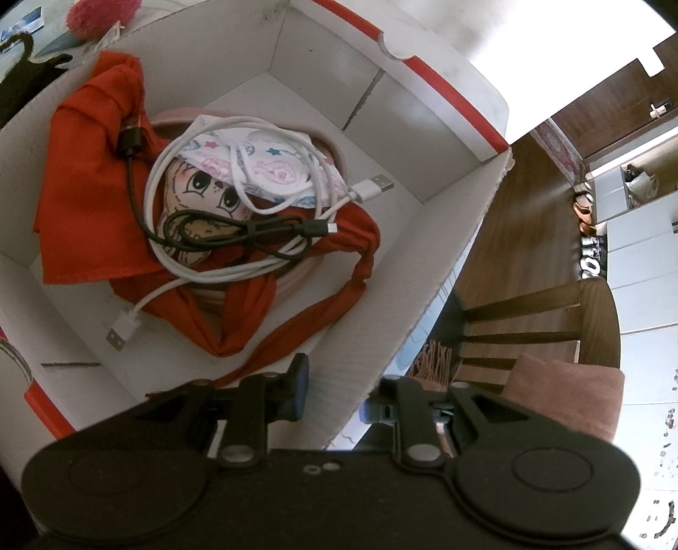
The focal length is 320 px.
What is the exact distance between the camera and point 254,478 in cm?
4.8

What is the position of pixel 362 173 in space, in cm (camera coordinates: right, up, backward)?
(1.9, 9.8, -25.2)

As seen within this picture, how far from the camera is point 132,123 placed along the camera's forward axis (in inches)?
4.82

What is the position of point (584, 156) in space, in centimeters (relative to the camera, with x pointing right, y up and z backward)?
(232.2, 125.8, -209.4)

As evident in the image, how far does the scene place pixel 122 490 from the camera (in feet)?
0.12

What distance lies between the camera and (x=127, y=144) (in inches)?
4.76

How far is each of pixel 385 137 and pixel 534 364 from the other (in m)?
0.40

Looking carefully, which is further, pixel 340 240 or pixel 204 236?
pixel 340 240

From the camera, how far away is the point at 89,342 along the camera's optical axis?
6.37 inches

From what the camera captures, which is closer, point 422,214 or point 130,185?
point 130,185

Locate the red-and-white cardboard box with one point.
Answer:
(424, 254)

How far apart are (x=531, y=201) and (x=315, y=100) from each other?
1871mm

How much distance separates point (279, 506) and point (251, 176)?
145mm

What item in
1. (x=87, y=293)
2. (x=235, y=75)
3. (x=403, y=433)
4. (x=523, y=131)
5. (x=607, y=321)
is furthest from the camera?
(x=523, y=131)

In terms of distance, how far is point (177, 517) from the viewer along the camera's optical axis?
3.5 cm

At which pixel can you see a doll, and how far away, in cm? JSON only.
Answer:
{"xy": [202, 193], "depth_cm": 13.9}

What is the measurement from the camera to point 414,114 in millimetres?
190

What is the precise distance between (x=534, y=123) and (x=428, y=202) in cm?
113.9

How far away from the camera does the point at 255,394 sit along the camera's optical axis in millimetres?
81
